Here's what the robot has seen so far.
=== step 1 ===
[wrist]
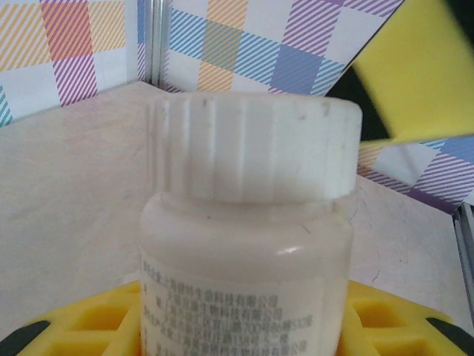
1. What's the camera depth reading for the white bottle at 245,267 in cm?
about 4.7 centimeters
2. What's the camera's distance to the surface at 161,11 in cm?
about 63.6 centimeters
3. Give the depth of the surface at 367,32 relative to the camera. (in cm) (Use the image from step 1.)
about 50.2 centimeters
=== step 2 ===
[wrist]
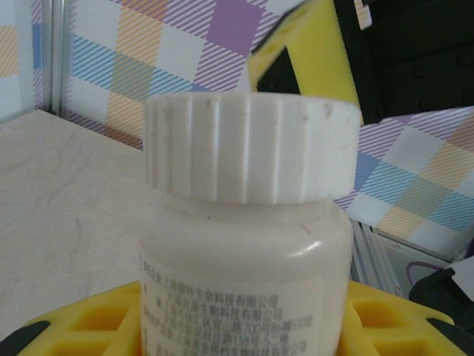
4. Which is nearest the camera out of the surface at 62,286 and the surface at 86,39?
the surface at 62,286
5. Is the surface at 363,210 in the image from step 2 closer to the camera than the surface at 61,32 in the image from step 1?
no
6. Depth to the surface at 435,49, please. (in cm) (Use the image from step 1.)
about 9.3 centimeters
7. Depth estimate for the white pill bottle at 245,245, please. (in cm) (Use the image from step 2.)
about 4.7 centimeters
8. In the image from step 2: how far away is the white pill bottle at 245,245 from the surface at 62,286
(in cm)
about 38.0 centimeters
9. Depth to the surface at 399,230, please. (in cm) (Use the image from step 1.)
about 45.3 centimeters
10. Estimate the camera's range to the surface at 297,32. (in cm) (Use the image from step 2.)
about 10.0 centimeters
